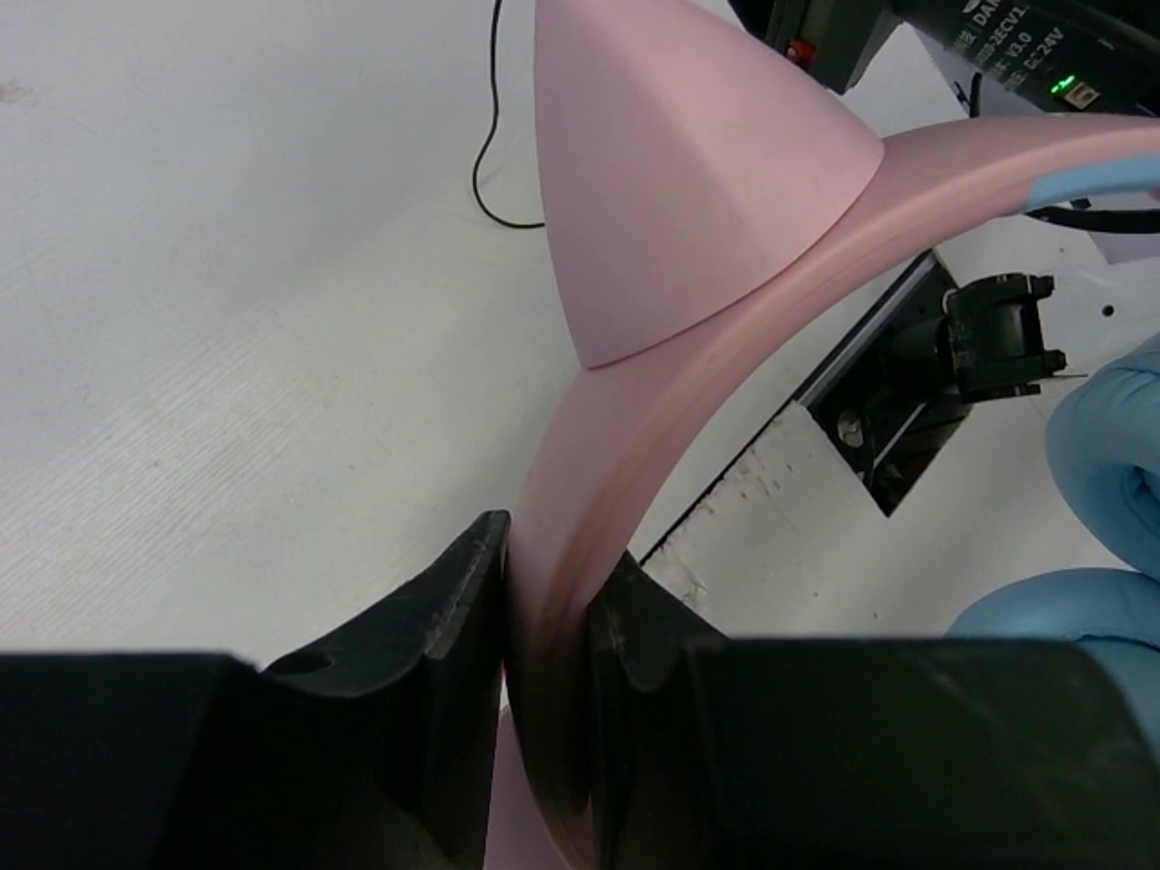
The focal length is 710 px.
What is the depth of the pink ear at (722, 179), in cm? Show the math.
Physical span: about 4.5 cm
Edges: (542, 184), (872, 176)
Span in the image = sqrt((872 - 542)^2 + (184 - 176)^2) = 330 px
Distance = focal length * physical span / span in the image = 710 * 4.5 / 330 = 9.7 cm
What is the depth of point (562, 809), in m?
0.114
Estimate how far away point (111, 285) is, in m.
0.379
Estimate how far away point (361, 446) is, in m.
0.421
